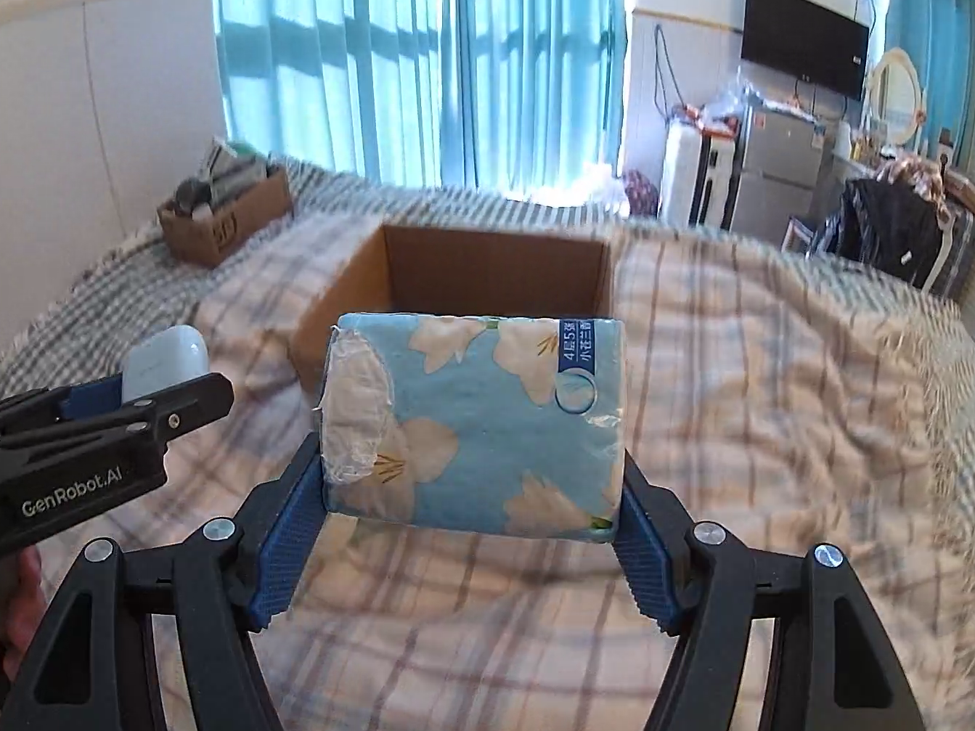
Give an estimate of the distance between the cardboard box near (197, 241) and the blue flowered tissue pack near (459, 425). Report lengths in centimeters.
69.4 cm
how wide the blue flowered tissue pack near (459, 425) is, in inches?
1.9 in
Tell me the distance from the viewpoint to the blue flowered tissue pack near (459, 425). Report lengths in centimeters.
9.7 cm
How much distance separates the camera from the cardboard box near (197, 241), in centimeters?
61.9 cm
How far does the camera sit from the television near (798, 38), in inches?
53.6 in
